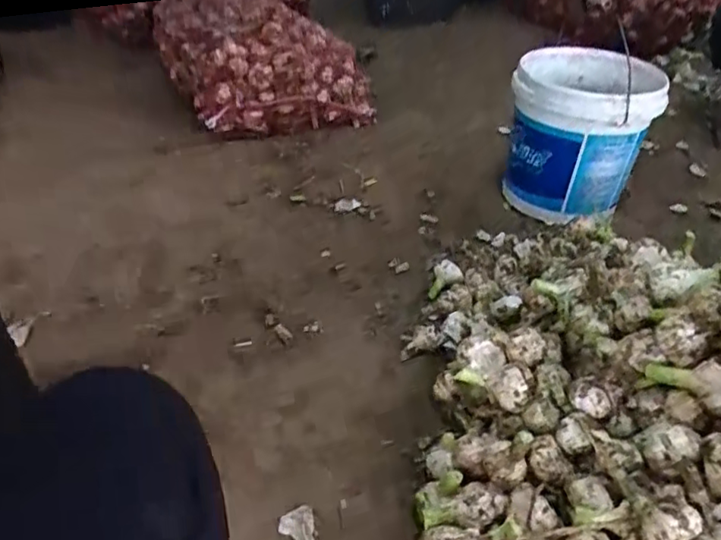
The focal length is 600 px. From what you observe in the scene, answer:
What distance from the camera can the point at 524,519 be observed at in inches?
22.52

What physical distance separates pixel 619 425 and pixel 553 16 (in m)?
1.474

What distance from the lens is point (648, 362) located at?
590 millimetres

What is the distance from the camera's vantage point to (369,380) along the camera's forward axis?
0.815m

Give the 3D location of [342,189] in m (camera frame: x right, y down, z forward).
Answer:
(-0.033, -0.150, 1.124)

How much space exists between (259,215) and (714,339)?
2.430 ft

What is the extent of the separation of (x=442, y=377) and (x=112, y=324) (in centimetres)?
51.7

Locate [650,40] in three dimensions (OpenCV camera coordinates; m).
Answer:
(0.812, -0.642, 1.683)

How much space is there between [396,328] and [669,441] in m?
0.421

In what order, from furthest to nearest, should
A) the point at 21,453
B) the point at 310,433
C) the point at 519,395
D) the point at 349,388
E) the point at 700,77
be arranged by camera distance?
the point at 700,77, the point at 349,388, the point at 310,433, the point at 519,395, the point at 21,453

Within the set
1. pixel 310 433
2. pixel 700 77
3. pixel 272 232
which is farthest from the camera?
pixel 700 77

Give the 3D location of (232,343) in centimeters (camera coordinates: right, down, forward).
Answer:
(-18.9, 10.8, 89.1)

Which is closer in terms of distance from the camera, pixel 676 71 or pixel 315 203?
pixel 315 203

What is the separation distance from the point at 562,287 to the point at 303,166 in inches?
23.28

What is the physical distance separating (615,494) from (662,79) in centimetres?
73.8

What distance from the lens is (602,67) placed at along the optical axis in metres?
1.170

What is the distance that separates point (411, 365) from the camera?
82.2 cm

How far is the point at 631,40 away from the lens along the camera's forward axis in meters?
1.647

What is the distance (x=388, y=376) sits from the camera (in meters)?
0.817

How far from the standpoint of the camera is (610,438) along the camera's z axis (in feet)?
1.936

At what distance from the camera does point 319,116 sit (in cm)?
132.9

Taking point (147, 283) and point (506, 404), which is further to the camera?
point (147, 283)

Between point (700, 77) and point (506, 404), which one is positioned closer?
point (506, 404)
